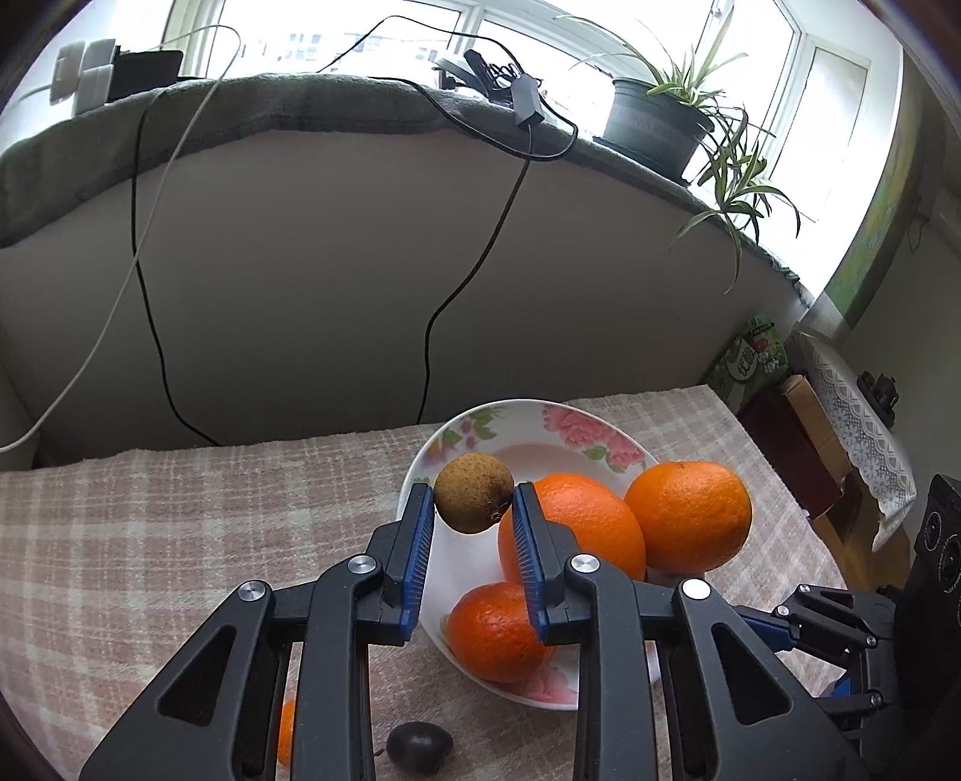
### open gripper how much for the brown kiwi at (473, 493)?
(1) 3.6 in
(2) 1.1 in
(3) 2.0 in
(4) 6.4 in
2

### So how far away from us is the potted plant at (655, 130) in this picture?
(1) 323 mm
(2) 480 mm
1

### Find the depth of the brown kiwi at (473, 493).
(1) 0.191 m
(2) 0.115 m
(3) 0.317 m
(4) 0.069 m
2

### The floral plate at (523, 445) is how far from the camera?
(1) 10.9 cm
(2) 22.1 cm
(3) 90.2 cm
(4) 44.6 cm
2

